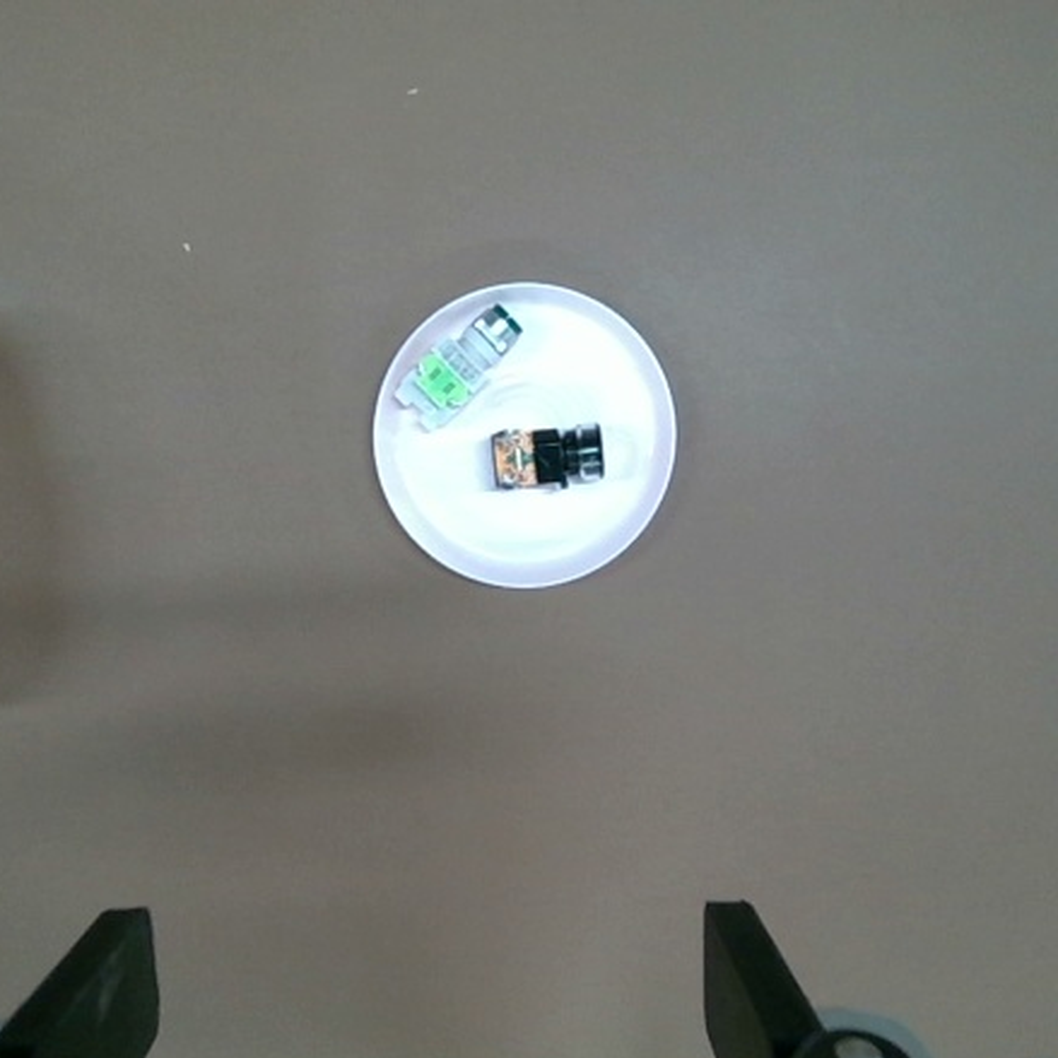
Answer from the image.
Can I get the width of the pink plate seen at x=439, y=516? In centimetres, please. 18.8
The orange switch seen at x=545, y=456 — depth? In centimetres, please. 56.9
